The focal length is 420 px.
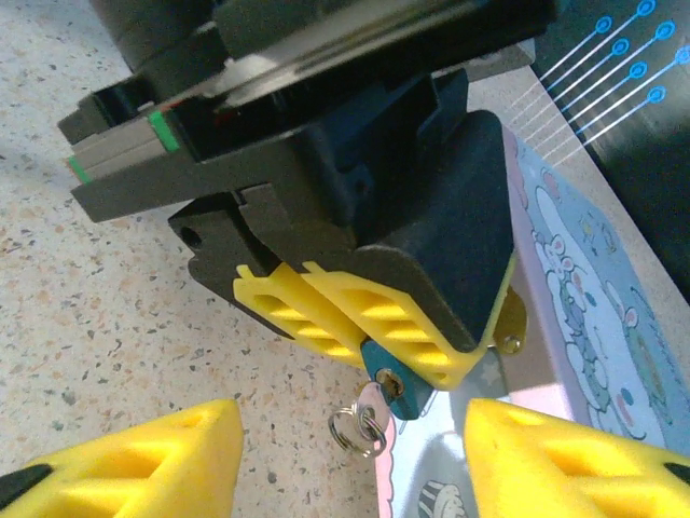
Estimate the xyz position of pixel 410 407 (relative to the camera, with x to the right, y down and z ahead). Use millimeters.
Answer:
(16, 37, 108)

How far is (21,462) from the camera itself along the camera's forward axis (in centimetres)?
11.5

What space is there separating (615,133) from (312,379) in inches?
20.92

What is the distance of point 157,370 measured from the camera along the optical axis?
0.473 feet

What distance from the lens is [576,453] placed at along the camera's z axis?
7.2 cm

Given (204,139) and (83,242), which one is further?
(83,242)

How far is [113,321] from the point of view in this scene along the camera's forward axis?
0.472 ft

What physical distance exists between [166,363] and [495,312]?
0.112 metres

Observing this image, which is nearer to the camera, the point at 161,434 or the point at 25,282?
the point at 161,434

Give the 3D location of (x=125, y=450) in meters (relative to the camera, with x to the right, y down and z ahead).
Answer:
(-0.038, 0.032, 0.072)

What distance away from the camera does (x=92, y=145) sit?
7.9 cm

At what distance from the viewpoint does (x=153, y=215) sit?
0.557 ft

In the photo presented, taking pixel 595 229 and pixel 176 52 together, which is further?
pixel 595 229

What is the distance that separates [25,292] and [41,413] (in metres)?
0.039

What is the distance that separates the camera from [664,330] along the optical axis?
0.397 metres

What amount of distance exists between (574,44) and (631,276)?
0.470m

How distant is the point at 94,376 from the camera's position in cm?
13.3

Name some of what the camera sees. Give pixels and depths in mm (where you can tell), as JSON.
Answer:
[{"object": "small wire ring", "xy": [354, 428]}, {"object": "key", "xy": [372, 406], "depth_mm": 102}]
